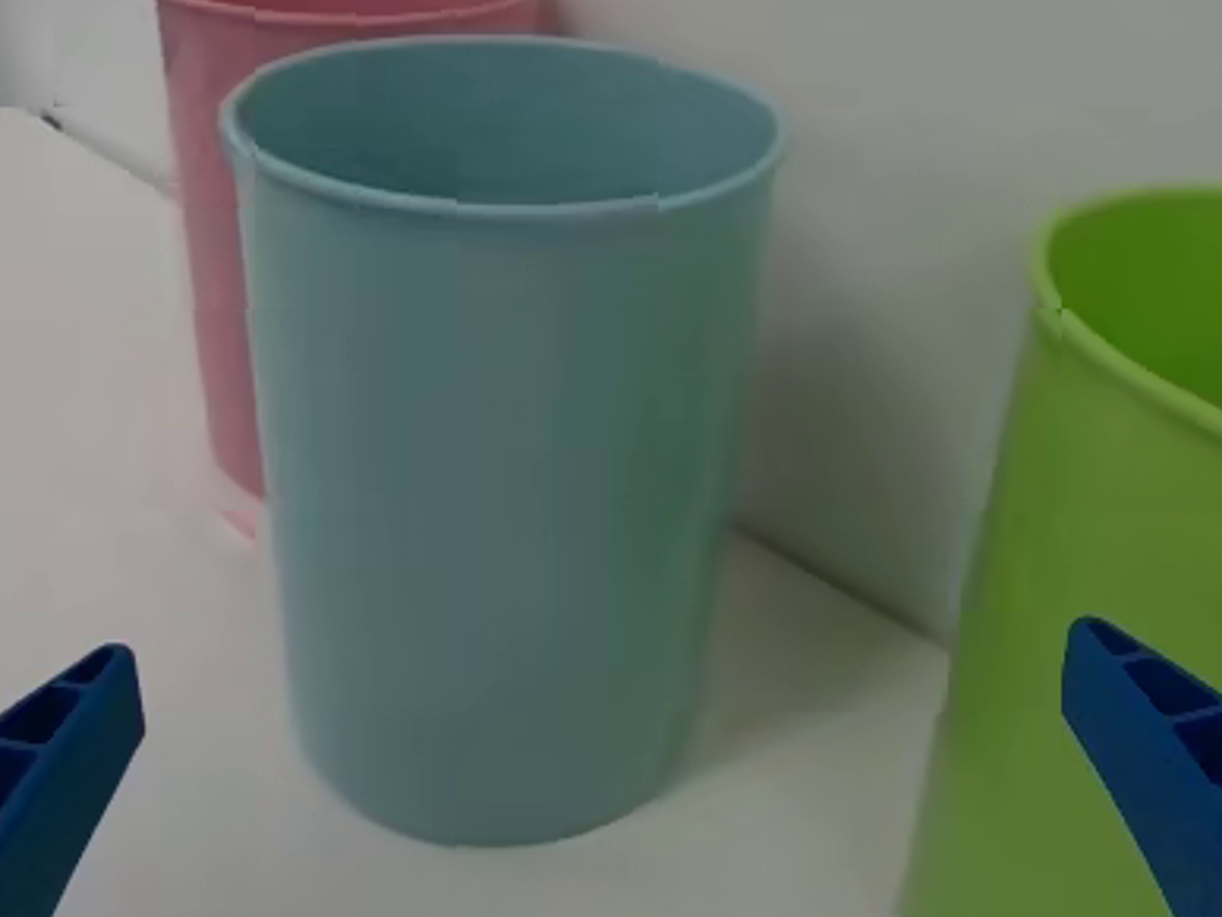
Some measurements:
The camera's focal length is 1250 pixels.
Operator: In terms of the image's left and right, which way does the pink bin at (215, 17) go to reach the light blue bin at (499, 360)?
Robot: Right
Operator: In terms of the image's left and right, which way does the light blue bin at (499, 360) go to reach the lime green bin at (1188, 423)?
Robot: Right
Operator: So to get the pink bin at (215, 17) to the lime green bin at (1188, 423), are we moving it closer to the camera or farther from the camera?
Robot: Closer
